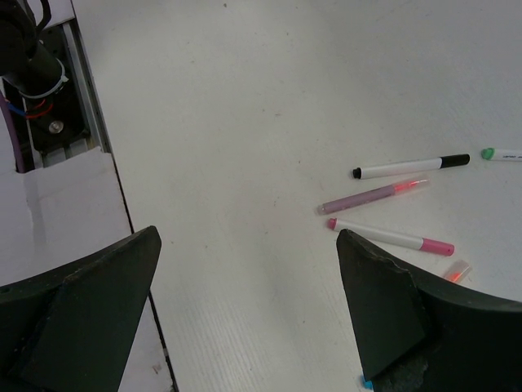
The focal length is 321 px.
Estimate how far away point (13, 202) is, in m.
0.383
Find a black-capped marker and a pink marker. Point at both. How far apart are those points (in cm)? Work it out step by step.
Black-capped marker: at (412, 167), depth: about 34.2 cm
Pink marker: at (374, 196), depth: about 33.3 cm
Offset across the image: about 5.4 cm
Depth offset = 34.2 - 33.3 = 0.9 cm
Straight-line distance = sqrt(offset across the image^2 + depth offset^2) = sqrt(5.4^2 + 0.9^2) = 5.5 cm
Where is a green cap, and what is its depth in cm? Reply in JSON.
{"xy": [488, 153], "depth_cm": 33.7}
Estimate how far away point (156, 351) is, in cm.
31.0
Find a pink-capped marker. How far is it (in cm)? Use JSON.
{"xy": [392, 237], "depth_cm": 32.1}
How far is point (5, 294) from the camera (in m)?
0.073
